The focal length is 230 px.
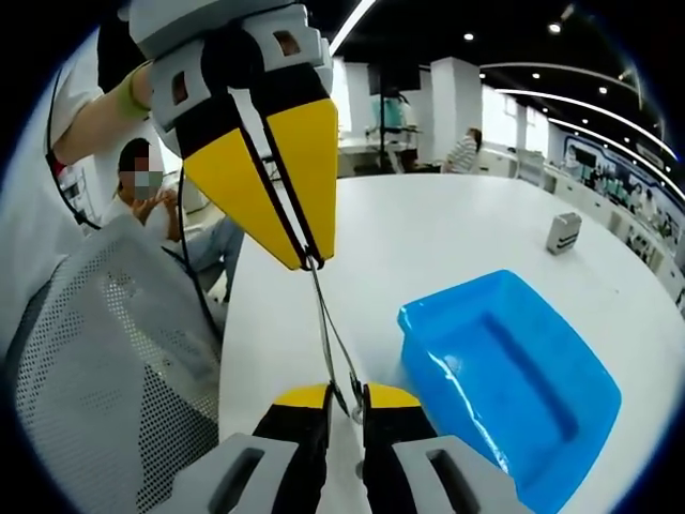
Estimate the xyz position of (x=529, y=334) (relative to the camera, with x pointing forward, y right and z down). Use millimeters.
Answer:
(138, 153, 50)

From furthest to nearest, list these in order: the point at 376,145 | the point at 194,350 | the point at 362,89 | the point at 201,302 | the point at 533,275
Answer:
1. the point at 362,89
2. the point at 376,145
3. the point at 533,275
4. the point at 201,302
5. the point at 194,350

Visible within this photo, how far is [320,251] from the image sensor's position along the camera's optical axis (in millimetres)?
61

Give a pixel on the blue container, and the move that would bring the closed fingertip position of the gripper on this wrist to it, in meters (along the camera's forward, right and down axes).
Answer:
(514, 375), offset (0.007, 0.133, 0.020)

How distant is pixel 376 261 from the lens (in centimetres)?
27.6

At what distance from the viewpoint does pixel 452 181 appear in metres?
0.617

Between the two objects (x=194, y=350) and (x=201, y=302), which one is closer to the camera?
(x=194, y=350)

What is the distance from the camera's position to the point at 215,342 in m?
0.192

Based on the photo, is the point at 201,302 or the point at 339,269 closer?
the point at 201,302

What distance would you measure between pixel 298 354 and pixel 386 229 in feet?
0.798

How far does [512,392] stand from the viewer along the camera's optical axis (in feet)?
0.398

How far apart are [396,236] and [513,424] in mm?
284

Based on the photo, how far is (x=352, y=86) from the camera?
323.3 centimetres

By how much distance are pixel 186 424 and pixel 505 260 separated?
1.321 ft

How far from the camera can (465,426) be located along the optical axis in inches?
3.44

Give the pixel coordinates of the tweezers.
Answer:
(326,322)

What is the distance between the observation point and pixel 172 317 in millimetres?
156

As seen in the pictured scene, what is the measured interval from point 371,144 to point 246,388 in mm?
2130

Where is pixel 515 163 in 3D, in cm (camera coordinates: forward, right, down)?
(202.5, 216.7, -141.9)
